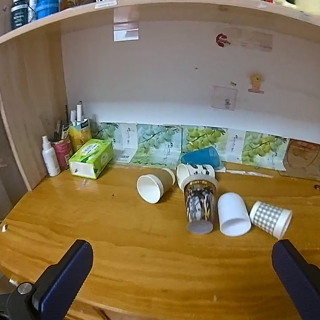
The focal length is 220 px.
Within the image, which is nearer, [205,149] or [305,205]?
[305,205]

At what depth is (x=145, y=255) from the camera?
1.286ft

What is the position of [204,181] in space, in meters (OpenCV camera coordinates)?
(0.097, 0.046, 0.463)

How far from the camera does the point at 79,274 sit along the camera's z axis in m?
0.089

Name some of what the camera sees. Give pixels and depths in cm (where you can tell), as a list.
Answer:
- wooden desk (144, 261): 38.1 cm
- pen holder (79, 132): 66.9 cm
- grey checked cup (270, 218): 39.1 cm
- white panda-print cup (195, 172)
- spray bottle (50, 157): 60.9 cm
- green tissue box (91, 158): 59.6 cm

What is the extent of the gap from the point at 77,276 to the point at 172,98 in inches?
24.24

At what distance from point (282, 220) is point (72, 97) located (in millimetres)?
742

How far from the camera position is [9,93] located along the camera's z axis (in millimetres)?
448

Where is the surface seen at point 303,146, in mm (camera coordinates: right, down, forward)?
(480, -56, 614)

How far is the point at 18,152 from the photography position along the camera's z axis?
0.514 metres

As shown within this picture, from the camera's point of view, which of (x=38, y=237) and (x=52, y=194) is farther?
(x=52, y=194)

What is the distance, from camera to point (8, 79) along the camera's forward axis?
431 mm

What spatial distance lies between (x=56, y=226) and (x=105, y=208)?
0.433 feet

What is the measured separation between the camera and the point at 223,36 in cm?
51.7

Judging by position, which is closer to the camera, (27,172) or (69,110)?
(27,172)

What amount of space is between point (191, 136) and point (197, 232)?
353 millimetres

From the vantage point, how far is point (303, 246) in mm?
371

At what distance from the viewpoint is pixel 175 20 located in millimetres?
521
